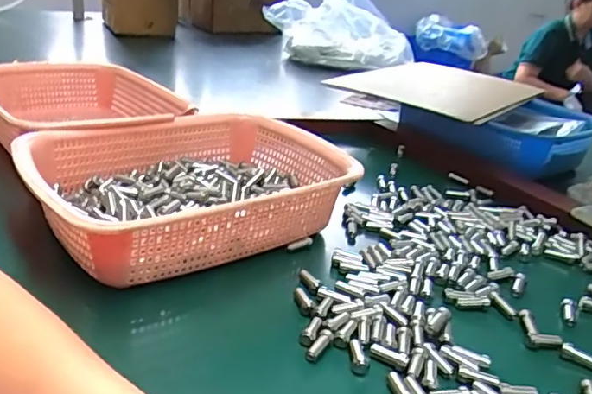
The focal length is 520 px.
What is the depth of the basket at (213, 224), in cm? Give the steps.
Edges: (40, 205), (364, 171)
Real size ≈ 31.7 cm
Size in pixels = sqrt((364 - 40)^2 + (205 - 171)^2) = 326 px
Depth = focal length * real size / size in pixels = 520 * 31.7 / 326 = 50.6 cm
